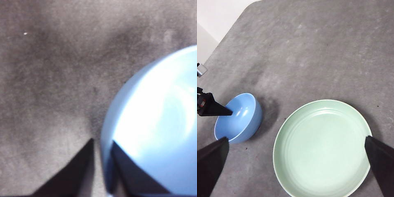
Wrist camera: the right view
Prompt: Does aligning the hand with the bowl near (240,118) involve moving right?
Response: No

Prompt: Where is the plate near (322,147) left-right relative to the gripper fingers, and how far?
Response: Right by 5.0 cm

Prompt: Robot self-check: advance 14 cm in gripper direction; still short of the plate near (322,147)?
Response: Yes

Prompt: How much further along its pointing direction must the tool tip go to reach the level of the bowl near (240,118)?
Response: 34.7 cm

